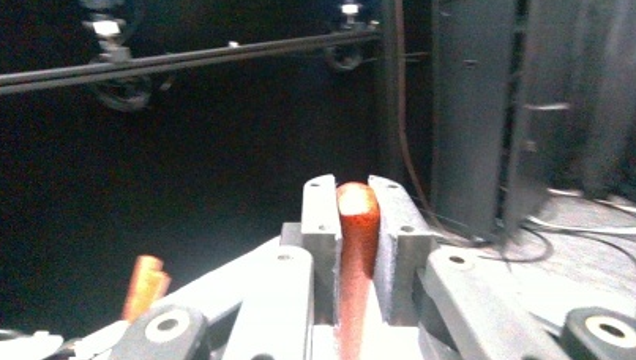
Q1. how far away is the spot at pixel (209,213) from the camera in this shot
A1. Approximately 121.4 centimetres.

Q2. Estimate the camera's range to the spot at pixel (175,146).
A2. 108.3 centimetres from the camera.

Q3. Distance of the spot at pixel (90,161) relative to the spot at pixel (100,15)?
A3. That's roughly 38.8 centimetres.

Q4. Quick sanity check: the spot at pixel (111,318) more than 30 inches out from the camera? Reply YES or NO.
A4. YES.

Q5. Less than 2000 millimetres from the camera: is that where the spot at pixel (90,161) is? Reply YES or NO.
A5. YES.

